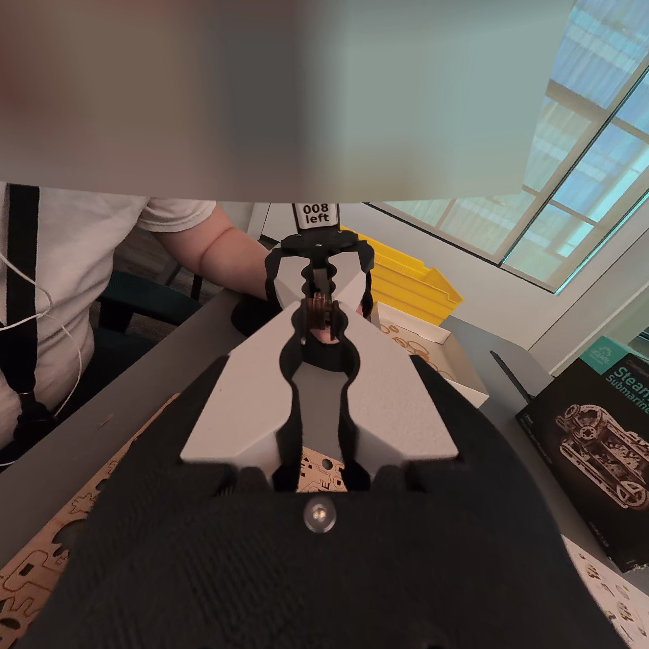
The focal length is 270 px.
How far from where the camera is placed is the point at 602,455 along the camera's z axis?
0.317 meters

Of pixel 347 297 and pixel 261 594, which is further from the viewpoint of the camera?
pixel 347 297

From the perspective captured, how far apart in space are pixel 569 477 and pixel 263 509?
459 millimetres

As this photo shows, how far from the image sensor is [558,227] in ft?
8.696

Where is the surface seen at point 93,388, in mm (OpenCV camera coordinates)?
(-291, 81, 342)

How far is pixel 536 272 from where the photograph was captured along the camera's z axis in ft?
9.392

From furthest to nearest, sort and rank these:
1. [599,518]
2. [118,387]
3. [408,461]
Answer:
1. [599,518]
2. [118,387]
3. [408,461]

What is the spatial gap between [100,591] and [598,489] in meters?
0.462

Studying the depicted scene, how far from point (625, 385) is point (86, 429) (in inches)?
21.21

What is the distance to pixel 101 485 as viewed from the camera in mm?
171

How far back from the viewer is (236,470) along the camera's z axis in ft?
0.206

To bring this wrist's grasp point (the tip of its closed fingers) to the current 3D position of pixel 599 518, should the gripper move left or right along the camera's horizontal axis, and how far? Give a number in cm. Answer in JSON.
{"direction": "right", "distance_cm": 30.5}

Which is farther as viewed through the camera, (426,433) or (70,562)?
(426,433)

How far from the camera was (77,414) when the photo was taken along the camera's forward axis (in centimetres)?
20.0

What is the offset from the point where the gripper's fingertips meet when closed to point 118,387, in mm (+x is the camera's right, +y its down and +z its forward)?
(-172, 67, 76)

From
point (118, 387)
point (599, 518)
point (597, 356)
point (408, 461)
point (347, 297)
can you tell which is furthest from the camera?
point (597, 356)

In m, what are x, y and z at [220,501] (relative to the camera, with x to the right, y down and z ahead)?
(-0.020, 0.034, 0.052)

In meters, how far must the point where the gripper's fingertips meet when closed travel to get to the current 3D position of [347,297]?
0.025

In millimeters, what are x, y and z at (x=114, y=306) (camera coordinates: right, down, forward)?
(-390, -33, 504)

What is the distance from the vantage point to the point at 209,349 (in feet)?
1.002

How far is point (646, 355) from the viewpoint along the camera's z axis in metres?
2.816

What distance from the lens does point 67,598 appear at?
0.143 feet

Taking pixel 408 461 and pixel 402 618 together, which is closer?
pixel 402 618

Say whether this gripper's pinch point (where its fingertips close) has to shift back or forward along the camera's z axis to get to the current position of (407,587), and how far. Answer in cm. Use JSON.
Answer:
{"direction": "back", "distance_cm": 11.1}

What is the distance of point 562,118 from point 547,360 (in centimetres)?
224.3

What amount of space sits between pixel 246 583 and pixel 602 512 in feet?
1.447

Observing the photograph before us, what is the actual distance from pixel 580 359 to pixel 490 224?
284.8 cm
